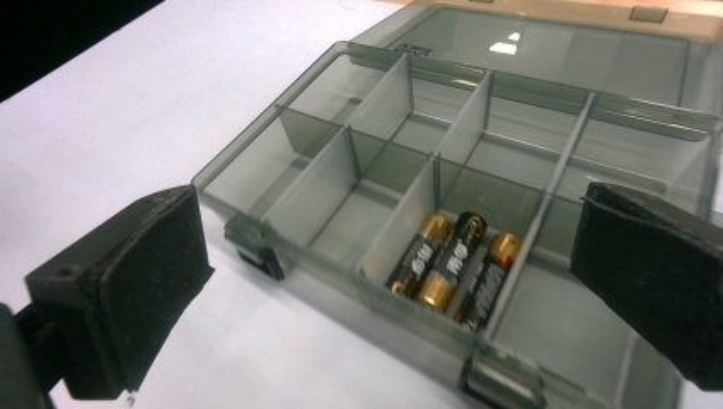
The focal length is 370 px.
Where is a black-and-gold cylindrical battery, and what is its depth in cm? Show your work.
Position in the image: (445, 276)
Edges: (440, 254), (466, 267)
Size in the image = sqrt((466 - 440)^2 + (267 - 254)^2) = 29 px
Real size: about 1.2 cm
Depth = focal length * real size / size in the image = 370 * 1.2 / 29 = 15.3 cm
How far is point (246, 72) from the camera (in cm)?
30.7
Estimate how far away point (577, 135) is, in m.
0.155
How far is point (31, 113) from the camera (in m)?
0.329
